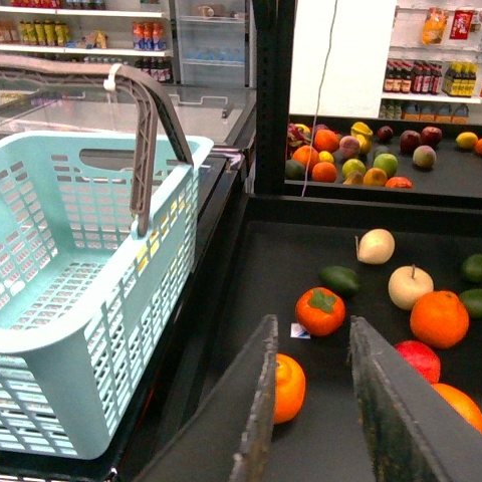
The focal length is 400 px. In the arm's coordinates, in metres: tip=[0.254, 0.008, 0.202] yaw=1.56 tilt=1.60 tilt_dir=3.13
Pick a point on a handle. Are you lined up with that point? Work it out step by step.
Handle: pixel (154, 102)
Spot straight below the gripper: below the picture
Error right in the picture ≈ -0.108 m
Error up in the picture ≈ 0.258 m
Picture right, in the arm's axes = (cos(yaw), sin(yaw)) = (cos(1.56), sin(1.56)) = (0.011, 1.000)
Picture up, in the arm's axes = (-sin(yaw), cos(yaw)) = (-1.000, 0.011)
Move = error right × picture right + error up × picture up = -0.108 × (0.011, 1.000) + 0.258 × (-1.000, 0.011) = (-0.259, -0.105) m
Target = tip + move = (0.254, 0.008) + (-0.259, -0.105) = (-0.005, -0.097) m
Length of the move = √((-0.259)² + (-0.105)²) = 0.279 m
Lined up (within 0.02 m)? 0.279 ≥ 0.02, so no
